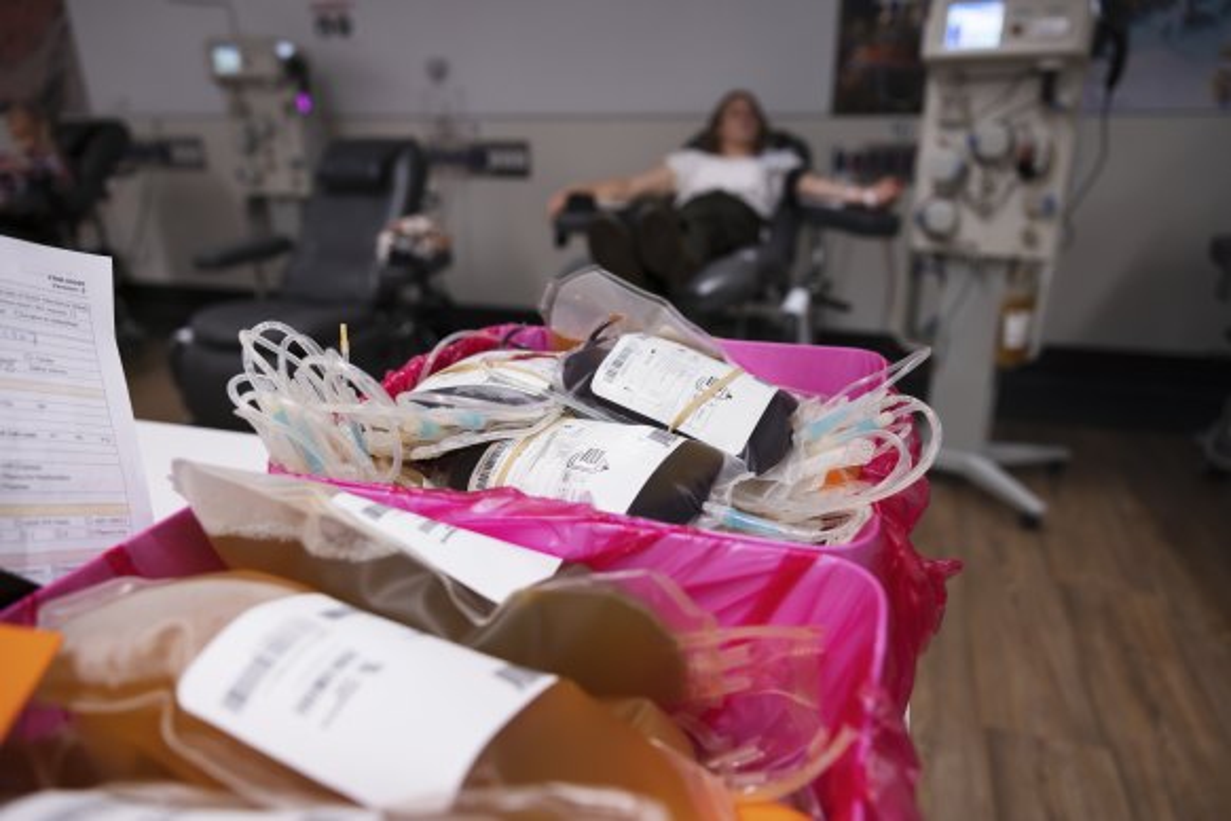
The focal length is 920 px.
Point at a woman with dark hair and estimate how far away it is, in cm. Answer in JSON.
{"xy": [709, 197], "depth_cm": 366.0}
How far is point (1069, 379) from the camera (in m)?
4.009
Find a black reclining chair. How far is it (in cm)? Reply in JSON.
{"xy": [758, 263], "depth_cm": 302.1}
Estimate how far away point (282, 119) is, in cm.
447.7
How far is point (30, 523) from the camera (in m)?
1.098
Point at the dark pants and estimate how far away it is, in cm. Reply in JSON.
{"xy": [673, 240], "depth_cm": 302.1}
